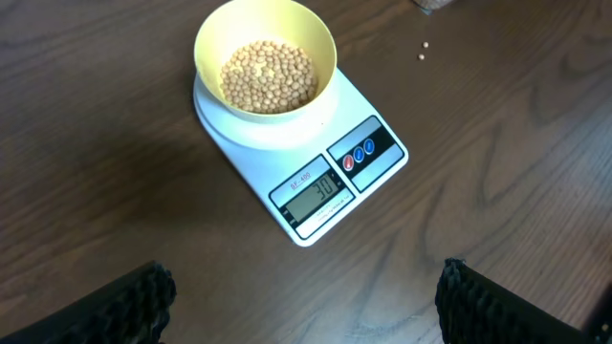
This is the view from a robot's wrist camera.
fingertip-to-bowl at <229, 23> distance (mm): 258
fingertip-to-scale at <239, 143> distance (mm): 216
